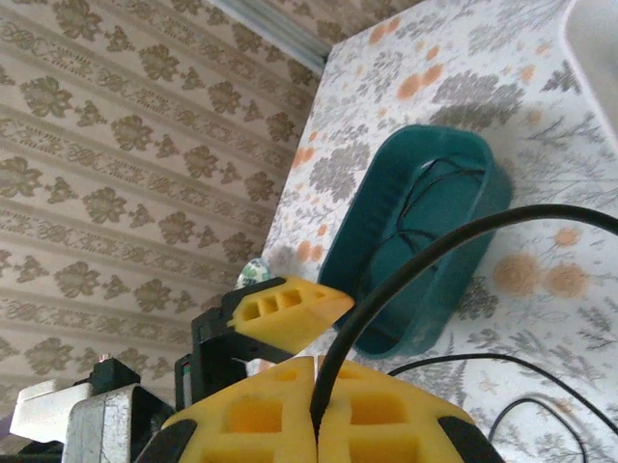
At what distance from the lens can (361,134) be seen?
607 mm

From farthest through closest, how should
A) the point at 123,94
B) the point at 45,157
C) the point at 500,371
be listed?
the point at 123,94, the point at 45,157, the point at 500,371

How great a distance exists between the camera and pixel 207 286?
792 mm

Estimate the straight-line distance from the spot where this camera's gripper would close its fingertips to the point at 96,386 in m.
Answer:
0.095

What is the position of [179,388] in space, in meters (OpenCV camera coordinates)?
(-0.074, 0.087, 0.208)

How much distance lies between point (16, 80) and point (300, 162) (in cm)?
48.2

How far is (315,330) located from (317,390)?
0.152 m

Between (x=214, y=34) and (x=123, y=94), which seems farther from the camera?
(x=214, y=34)

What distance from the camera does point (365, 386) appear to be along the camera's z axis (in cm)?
7.3

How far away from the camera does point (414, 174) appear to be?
0.474 meters

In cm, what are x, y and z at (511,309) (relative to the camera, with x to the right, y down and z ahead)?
(18.0, 7.1, 33.9)

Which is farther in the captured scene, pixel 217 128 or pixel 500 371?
pixel 217 128

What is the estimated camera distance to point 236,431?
6.8cm

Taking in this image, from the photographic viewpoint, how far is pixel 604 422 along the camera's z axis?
0.864 ft

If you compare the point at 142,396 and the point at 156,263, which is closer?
the point at 142,396

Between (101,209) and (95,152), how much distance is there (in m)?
0.101

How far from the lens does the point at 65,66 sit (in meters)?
0.620

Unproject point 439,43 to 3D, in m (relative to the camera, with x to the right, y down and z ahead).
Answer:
(0.179, -0.262, 0.523)

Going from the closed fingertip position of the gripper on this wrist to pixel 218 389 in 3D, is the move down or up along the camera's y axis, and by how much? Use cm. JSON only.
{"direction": "down", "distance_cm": 4.6}

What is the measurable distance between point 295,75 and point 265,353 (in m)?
0.748

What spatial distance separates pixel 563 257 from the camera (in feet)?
1.039

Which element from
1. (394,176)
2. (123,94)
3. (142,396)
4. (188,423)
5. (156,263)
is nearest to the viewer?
(188,423)

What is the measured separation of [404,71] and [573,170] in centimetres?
31.6

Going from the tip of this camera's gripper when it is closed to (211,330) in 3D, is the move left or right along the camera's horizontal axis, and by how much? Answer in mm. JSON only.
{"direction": "left", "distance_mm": 56}

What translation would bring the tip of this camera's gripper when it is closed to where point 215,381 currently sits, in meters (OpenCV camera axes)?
(-0.051, 0.043, 0.103)

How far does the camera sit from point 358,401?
0.232ft

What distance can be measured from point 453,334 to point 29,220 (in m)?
0.668
